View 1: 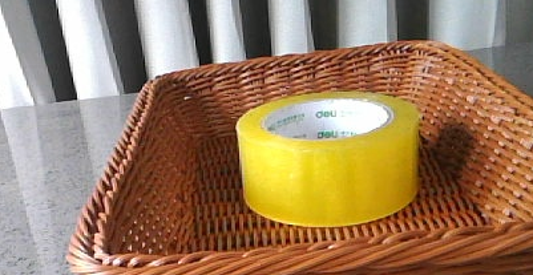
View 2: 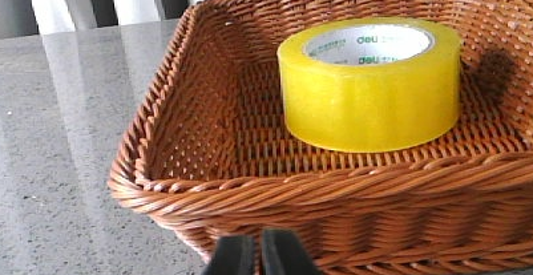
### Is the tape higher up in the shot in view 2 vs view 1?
Yes.

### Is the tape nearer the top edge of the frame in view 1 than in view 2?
No.

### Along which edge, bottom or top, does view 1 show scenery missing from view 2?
Top.

